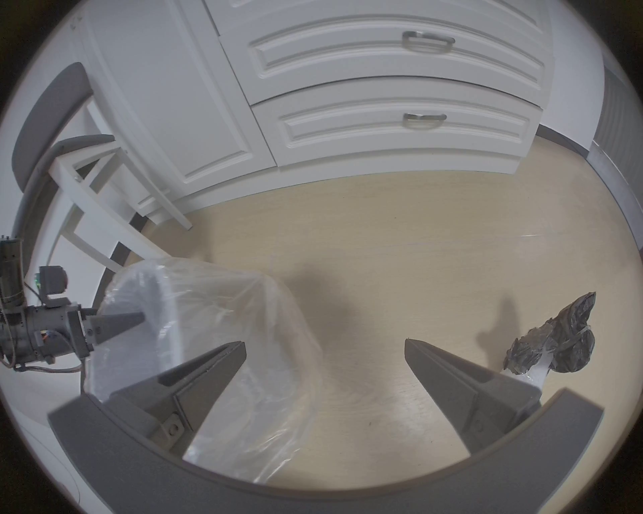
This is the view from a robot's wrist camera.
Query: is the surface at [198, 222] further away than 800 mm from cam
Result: no
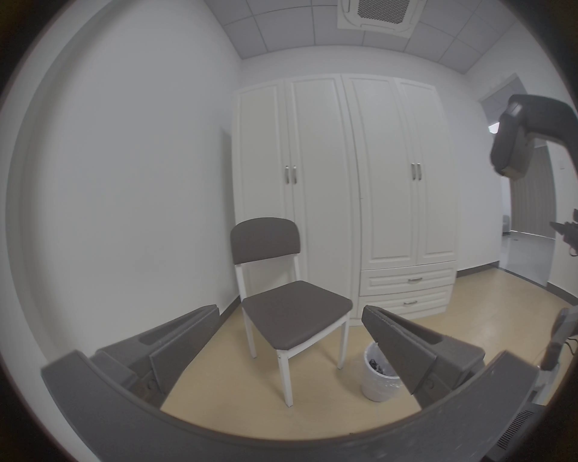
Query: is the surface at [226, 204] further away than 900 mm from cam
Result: yes
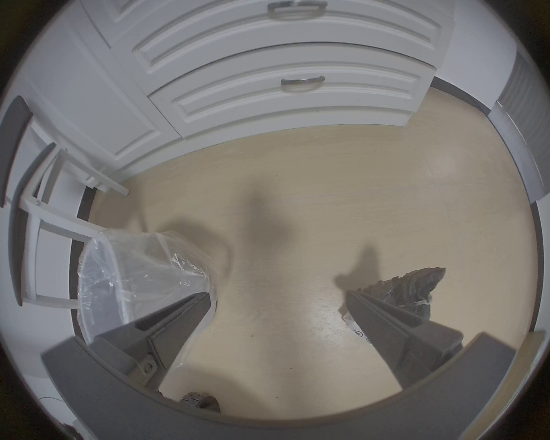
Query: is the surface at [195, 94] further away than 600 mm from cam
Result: no
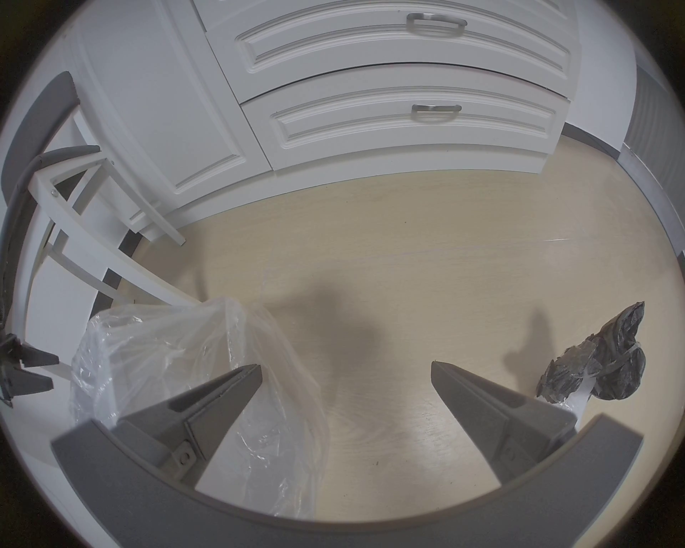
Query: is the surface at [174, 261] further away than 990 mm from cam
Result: no
